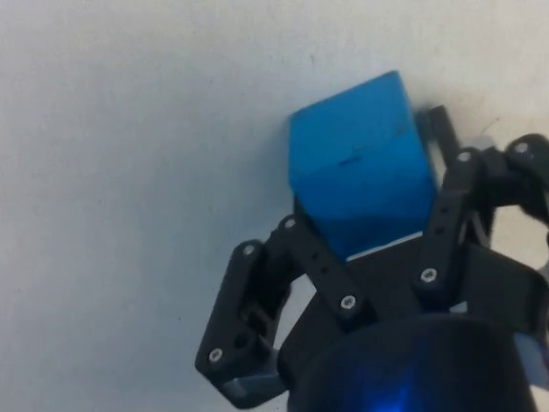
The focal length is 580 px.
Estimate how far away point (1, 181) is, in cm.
27.9
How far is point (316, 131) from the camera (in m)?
0.222
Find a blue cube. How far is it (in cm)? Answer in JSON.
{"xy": [359, 171], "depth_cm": 19.6}
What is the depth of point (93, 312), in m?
0.341
